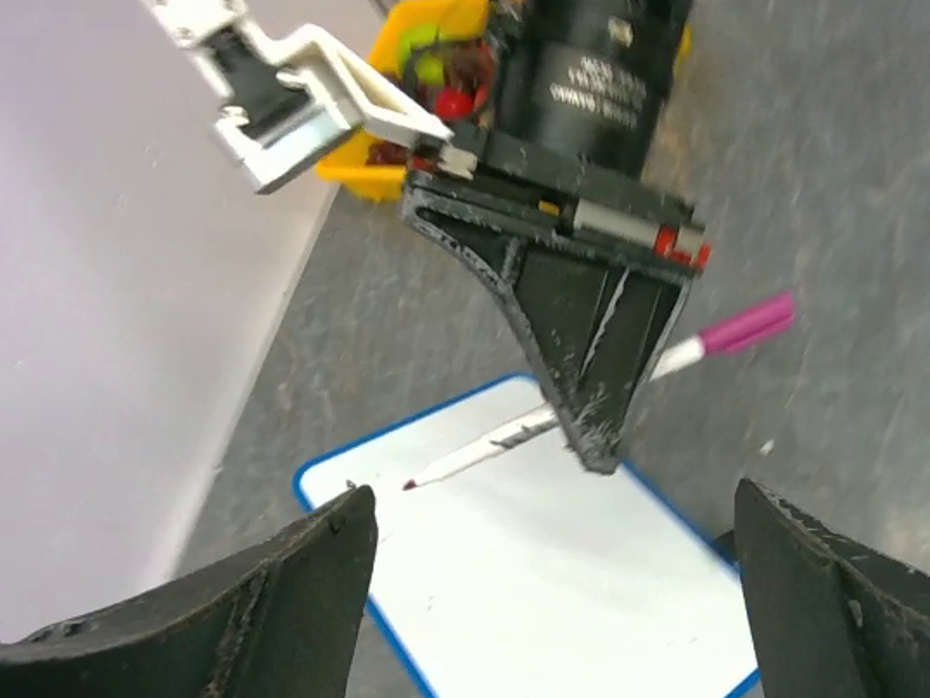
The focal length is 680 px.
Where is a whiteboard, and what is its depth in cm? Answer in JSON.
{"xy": [562, 617], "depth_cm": 41.5}
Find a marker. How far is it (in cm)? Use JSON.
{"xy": [744, 330], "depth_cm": 25.0}
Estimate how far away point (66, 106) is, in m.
0.57
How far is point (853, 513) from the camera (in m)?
0.46
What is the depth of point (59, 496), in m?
0.61
